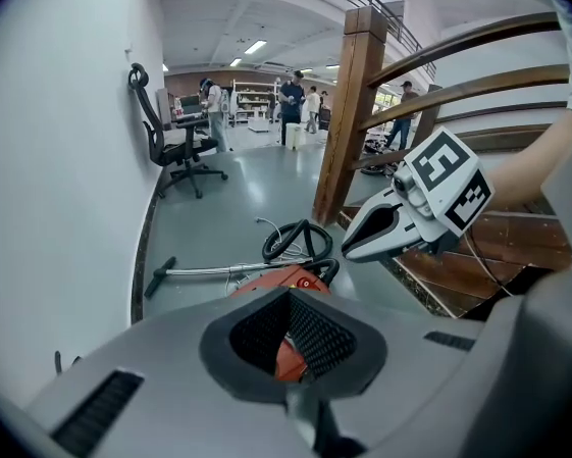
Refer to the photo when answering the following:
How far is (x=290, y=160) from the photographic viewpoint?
2.09 metres

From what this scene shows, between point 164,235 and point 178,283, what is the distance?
0.44 metres

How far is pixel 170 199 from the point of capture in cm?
123.1

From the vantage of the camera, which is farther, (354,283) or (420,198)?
(354,283)

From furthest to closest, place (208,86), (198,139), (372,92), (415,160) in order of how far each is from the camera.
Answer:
(208,86) → (198,139) → (372,92) → (415,160)

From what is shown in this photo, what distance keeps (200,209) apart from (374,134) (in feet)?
15.21

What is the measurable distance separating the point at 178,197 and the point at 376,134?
4.81m

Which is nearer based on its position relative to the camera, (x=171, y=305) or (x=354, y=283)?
(x=171, y=305)

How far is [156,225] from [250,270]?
0.86 m

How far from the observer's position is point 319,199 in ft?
3.50

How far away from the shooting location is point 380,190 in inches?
65.12

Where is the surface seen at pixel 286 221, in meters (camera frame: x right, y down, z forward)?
(0.000, -0.053, 1.144)

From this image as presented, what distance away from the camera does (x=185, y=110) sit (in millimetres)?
3207

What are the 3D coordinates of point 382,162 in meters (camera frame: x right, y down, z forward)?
(0.468, -0.311, 0.626)

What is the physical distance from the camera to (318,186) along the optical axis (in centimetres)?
102.0

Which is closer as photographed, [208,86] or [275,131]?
[208,86]

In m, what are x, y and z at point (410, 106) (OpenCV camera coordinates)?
(0.502, -0.477, 0.400)

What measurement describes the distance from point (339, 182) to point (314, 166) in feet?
4.08

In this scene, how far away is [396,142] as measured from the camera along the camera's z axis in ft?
9.79

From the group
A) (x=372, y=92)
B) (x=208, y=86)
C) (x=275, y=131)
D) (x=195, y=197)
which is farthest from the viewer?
(x=275, y=131)

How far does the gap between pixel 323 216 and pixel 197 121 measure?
3.885 ft

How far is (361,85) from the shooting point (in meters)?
0.48

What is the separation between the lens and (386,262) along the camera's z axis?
877mm
